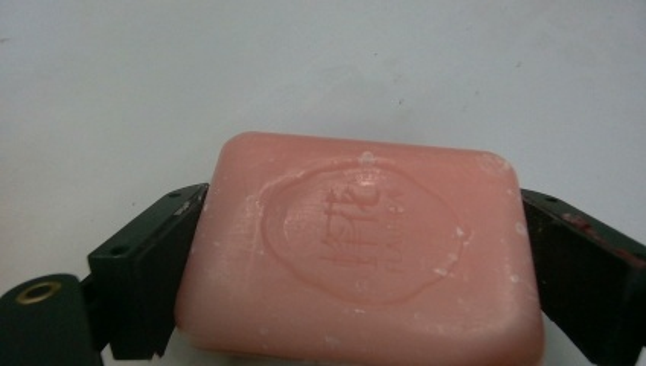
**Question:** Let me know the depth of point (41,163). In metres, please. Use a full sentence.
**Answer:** The distance between the lens and point (41,163) is 0.113 metres.

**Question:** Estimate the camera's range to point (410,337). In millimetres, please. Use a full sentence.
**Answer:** Looking through the camera, point (410,337) is about 60 millimetres away.

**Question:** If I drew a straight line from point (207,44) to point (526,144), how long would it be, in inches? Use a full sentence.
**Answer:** The estimated distance from point (526,144) to point (207,44) is 5.1 inches.

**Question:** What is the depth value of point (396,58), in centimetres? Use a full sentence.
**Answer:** The camera sees point (396,58) at a depth of 13.5 centimetres.

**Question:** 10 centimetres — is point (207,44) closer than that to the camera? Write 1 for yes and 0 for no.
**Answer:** 0

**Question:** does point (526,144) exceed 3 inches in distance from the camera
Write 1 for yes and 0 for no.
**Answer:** 1

